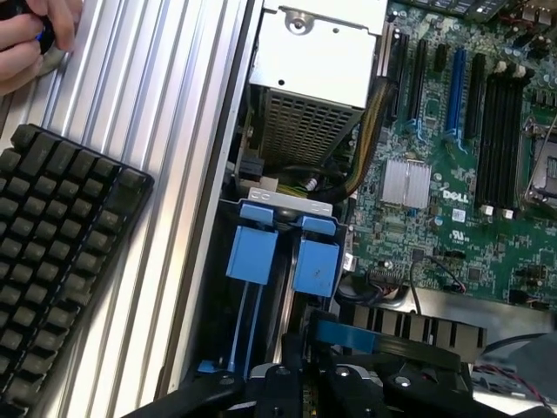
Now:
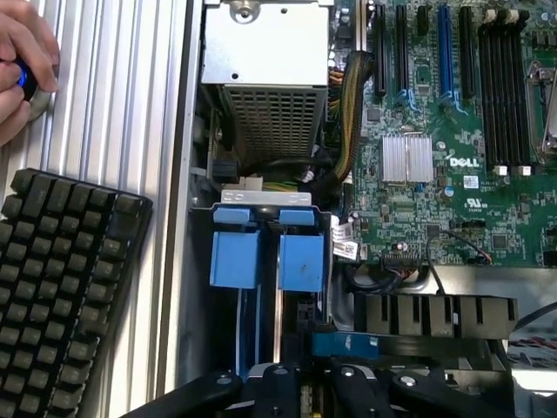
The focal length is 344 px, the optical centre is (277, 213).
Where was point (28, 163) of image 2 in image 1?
[29, 118]
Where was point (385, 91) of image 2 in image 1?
[396, 117]
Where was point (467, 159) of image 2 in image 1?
[459, 194]
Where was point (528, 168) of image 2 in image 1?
[511, 212]
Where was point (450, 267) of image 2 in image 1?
[427, 291]
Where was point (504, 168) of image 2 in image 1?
[490, 208]
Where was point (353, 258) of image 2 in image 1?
[347, 268]
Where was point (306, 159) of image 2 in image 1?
[321, 169]
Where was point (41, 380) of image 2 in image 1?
[13, 341]
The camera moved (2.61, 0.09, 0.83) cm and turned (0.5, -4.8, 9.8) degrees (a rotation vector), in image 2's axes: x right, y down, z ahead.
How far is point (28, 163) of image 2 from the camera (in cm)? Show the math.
In image 1: (29, 118)
Lens distortion: small
Without the rotation = (29, 118) rotated by (-0.5, 4.8, -9.8) degrees = (59, 165)
Shift in x = 59 - 28 = 31 px
Pixels from centre = 59 - 277 = -218 px
Depth = (focal length · move right - pixels from centre · move ahead) / shift = (344 · 2.61 - (-218) · 0.83) / 31 = (897.84 - (-180.94)) / 31 = 1078.78 / 31 = 34.8 cm
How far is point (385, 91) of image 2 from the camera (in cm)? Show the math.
In image 1: (396, 117)
Lens distortion: small
Without the rotation = (396, 117) rotated by (-0.5, 4.8, -9.8) degrees = (410, 95)
Shift in x = 410 - 385 = 25 px
Pixels from centre = 410 - 277 = 133 px
Depth = (focal length · move right - pixels from centre · move ahead) / shift = (344 · 2.61 - 133 · 0.83) / 25 = (897.84 - 110.39) / 25 = 787.45 / 25 = 31.5 cm
